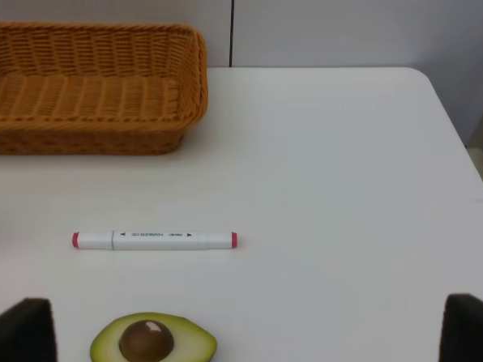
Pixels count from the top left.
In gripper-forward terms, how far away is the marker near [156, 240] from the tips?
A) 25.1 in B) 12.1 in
B
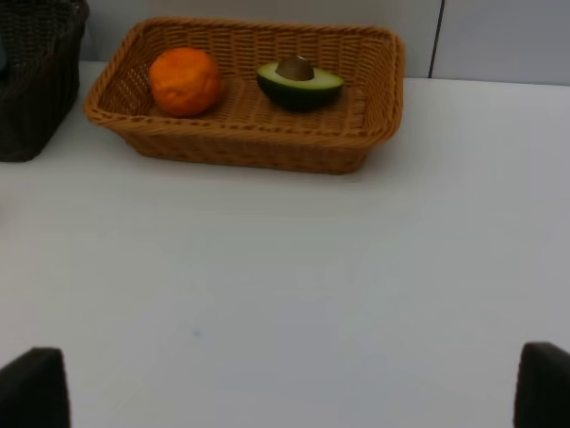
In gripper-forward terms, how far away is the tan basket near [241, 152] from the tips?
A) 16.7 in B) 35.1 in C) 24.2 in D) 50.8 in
A
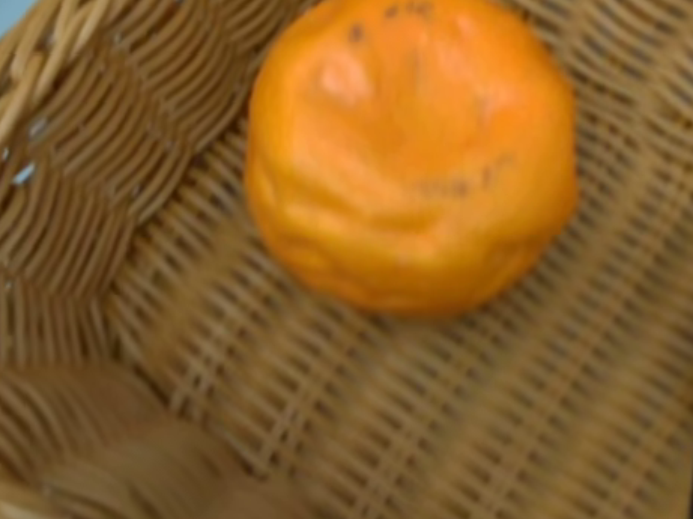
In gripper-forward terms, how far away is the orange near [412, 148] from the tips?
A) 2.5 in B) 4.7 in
A
